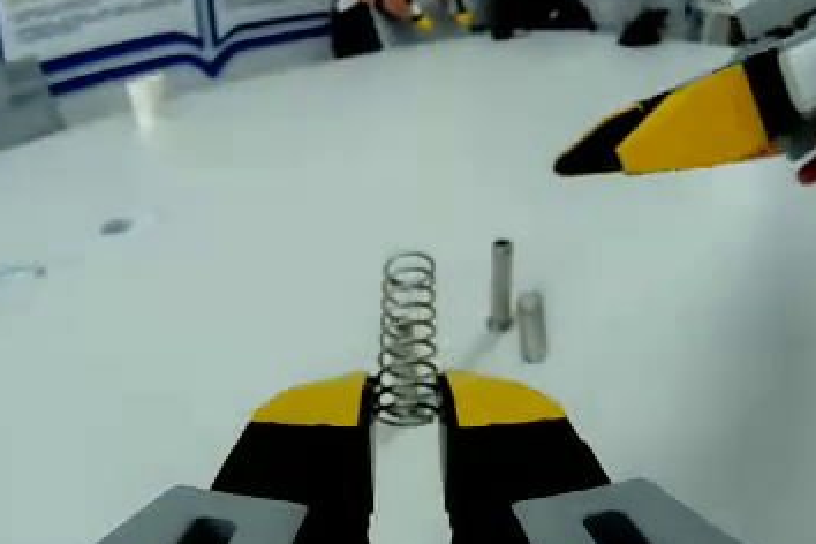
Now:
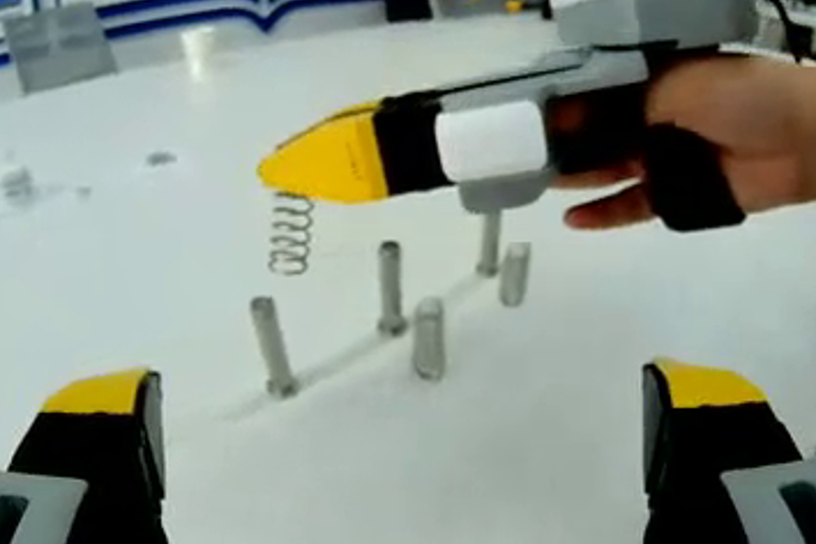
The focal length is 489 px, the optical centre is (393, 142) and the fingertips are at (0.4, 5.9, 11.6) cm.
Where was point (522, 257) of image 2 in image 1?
[534, 307]
